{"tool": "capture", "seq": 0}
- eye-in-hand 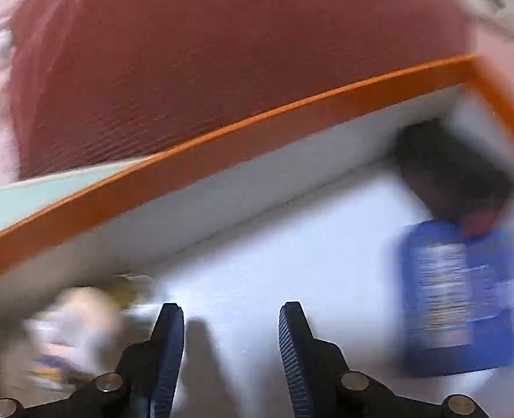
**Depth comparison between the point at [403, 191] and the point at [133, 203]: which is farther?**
point at [403, 191]

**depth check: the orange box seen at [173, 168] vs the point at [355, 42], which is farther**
point at [355, 42]

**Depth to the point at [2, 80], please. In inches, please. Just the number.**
13.2

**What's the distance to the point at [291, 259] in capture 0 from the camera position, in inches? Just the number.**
6.1

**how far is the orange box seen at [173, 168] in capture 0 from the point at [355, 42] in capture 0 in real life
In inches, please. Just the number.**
5.2

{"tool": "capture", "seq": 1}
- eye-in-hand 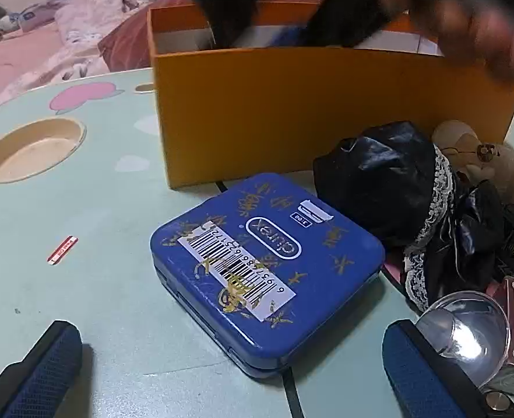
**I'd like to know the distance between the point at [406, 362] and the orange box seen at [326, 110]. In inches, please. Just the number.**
4.7

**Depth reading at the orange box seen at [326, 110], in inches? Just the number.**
6.6

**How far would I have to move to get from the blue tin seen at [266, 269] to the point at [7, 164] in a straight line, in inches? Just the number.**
7.7

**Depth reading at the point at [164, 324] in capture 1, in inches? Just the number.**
4.6

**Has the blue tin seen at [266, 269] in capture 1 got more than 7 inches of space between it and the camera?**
No

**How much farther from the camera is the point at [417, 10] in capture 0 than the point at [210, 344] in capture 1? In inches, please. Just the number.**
3.2

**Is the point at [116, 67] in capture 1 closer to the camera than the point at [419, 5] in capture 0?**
No

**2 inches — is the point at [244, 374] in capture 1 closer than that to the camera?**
No

